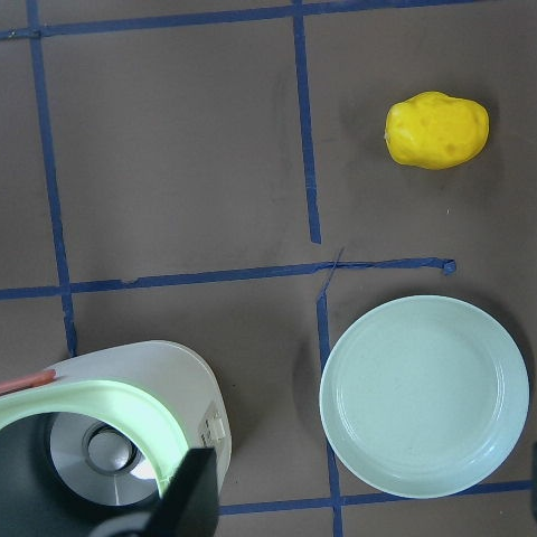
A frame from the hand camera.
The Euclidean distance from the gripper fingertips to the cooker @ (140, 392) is 0.240 metres.
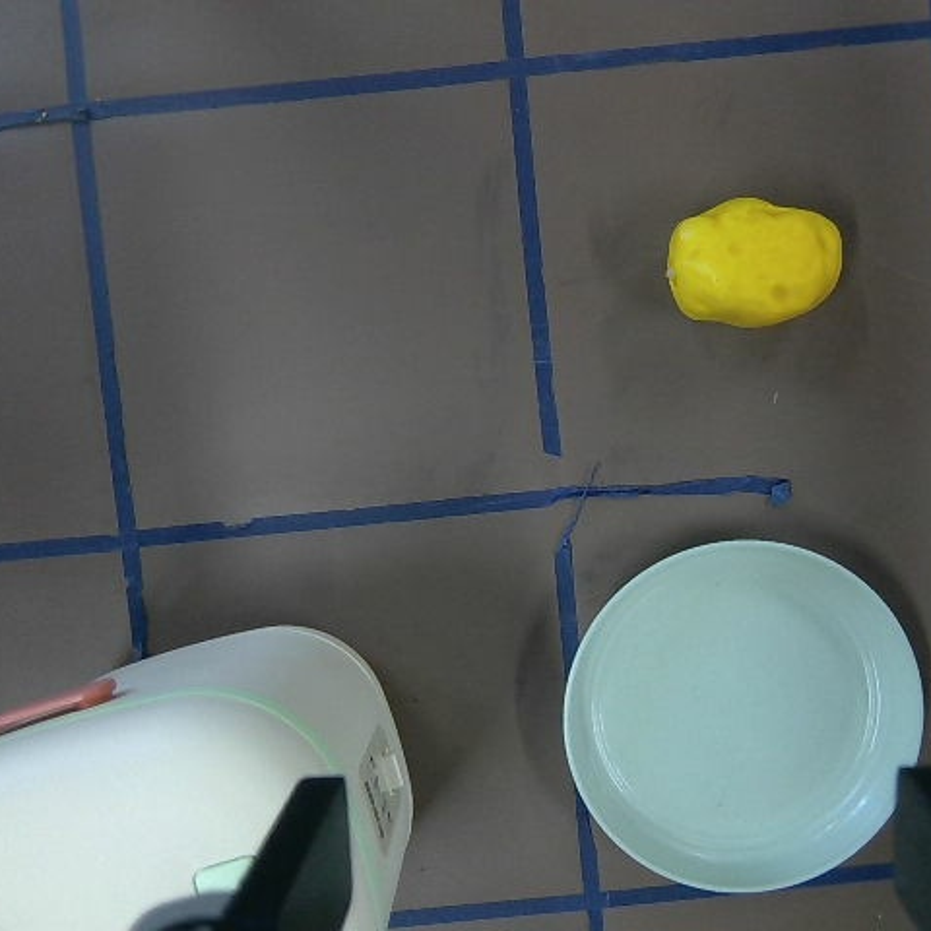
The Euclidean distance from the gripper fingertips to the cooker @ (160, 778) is 0.246 metres.
